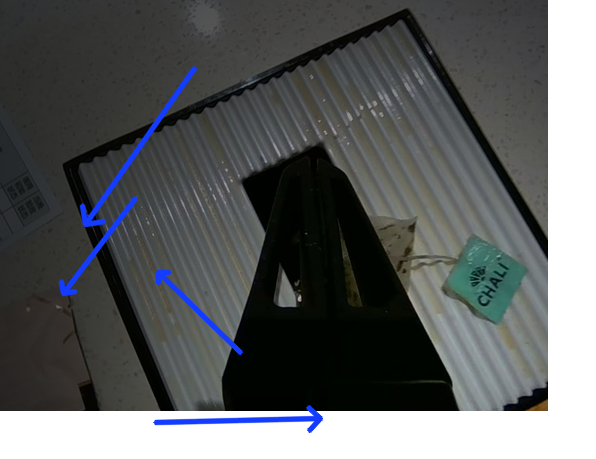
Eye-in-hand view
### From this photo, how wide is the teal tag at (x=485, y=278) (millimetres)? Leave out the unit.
20

